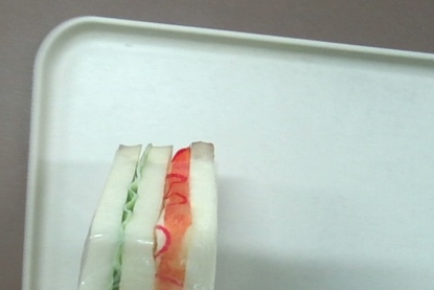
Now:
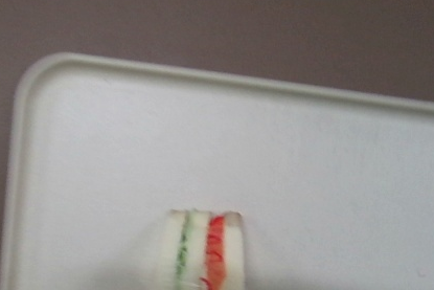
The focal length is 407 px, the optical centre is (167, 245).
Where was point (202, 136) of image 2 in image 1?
[231, 102]
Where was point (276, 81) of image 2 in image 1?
[310, 41]
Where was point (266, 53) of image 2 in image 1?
[298, 11]
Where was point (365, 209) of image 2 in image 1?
[402, 177]
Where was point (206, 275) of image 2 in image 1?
moved
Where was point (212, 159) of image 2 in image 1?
[242, 127]
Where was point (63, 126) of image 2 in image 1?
[84, 94]
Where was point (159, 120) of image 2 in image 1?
[185, 86]
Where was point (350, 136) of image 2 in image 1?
[388, 99]
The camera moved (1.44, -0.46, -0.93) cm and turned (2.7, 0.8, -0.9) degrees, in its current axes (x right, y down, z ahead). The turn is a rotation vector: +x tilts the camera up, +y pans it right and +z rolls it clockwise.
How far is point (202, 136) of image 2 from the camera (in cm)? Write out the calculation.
Match in image 1: (231, 102)
Lens distortion: small
Without the rotation = (231, 102) rotated by (-2.7, -0.8, 0.9) degrees = (226, 124)
Disparity in x = 226 − 202 = 24 px
Pixels from centre = 226 − 167 = 59 px
Depth = (focal length × move right − pixels from centre × move ahead) ÷ disparity = (407 × 1.44 − 59 × (-0.93)) ÷ 24 = (586.08 − (-54.87)) ÷ 24 = 640.95 ÷ 24 = 26.7 cm
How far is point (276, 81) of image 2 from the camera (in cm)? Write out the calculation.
Match in image 1: (310, 41)
Lens distortion: small
Without the rotation = (310, 41) rotated by (-2.7, -0.8, 0.9) degrees = (304, 68)
Disparity in x = 304 − 276 = 28 px
Pixels from centre = 304 − 167 = 137 px
Depth = (focal length × move right − pixels from centre × move ahead) ÷ disparity = (407 × 1.44 − 137 × (-0.93)) ÷ 28 = (586.08 − (-127.41)) ÷ 28 = 713.49 ÷ 28 = 25.5 cm
